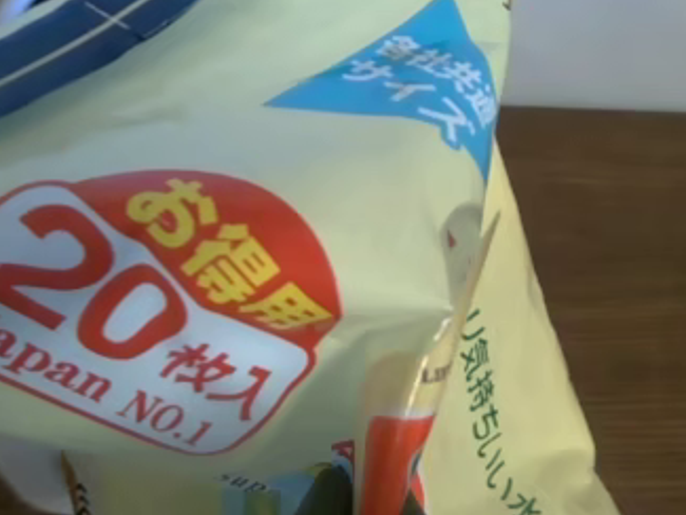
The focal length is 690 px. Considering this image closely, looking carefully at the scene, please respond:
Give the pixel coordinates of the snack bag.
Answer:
[216, 275]

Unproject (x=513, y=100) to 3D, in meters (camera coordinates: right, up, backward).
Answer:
(0.069, 0.063, -0.272)

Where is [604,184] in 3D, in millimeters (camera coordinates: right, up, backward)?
(98, 27, -253)

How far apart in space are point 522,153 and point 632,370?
3.47 inches

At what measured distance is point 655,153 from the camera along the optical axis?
0.26 m

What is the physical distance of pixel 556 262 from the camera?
0.23m

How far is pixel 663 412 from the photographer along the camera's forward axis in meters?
0.21

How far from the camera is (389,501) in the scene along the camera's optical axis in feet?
0.26

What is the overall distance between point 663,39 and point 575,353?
0.12 meters

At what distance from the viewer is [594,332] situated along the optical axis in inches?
8.83

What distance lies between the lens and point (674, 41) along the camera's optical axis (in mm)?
246

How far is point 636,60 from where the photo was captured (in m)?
0.25

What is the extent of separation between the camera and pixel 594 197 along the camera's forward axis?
0.25 meters
